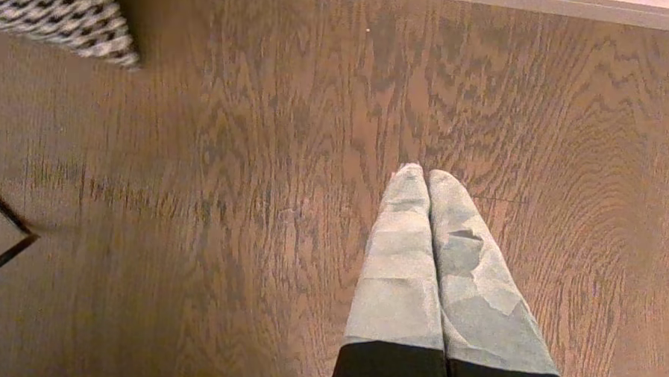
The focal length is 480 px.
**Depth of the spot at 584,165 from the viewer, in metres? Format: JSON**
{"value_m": 0.538}

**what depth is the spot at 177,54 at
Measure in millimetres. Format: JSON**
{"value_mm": 568}

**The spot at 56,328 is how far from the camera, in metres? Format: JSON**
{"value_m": 0.587}

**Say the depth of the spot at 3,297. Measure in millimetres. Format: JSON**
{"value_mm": 590}

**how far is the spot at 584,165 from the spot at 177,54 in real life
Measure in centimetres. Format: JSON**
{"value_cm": 48.5}

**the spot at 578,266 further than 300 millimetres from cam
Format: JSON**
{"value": true}

